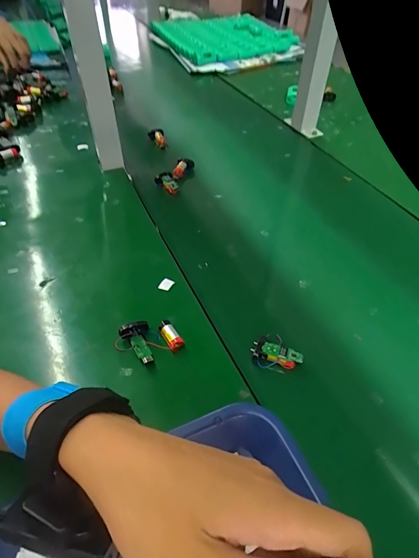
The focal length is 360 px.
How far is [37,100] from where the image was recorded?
835 mm

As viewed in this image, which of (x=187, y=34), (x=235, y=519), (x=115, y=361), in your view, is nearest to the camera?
(x=235, y=519)

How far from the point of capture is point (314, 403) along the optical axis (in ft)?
1.729

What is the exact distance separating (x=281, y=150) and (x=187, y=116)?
0.278m

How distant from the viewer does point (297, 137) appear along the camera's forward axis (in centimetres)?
78.6

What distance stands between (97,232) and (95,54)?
0.254 meters

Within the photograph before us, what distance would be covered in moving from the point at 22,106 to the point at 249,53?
2.446 ft

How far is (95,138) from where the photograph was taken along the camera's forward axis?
2.107ft

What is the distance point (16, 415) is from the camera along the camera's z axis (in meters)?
0.210

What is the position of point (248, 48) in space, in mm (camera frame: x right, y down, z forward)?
(132, -771, 1188)

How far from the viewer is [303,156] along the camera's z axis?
2.410 feet

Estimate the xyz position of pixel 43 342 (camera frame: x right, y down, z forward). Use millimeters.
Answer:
(-188, 72, 403)

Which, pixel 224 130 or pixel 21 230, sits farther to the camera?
pixel 224 130

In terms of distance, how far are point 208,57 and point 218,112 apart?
1.193 ft

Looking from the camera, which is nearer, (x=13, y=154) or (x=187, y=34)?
(x=13, y=154)

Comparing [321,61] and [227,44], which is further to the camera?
[227,44]

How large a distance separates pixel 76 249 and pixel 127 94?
1.278 metres

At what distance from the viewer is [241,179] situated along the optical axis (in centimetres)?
66.8

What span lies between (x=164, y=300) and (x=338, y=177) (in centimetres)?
42.8

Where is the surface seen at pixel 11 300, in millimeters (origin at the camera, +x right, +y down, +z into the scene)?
(-242, 26, 435)

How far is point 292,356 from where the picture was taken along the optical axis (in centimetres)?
38.6

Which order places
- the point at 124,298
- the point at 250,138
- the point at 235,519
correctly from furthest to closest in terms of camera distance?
the point at 250,138, the point at 124,298, the point at 235,519

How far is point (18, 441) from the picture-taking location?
8.07 inches
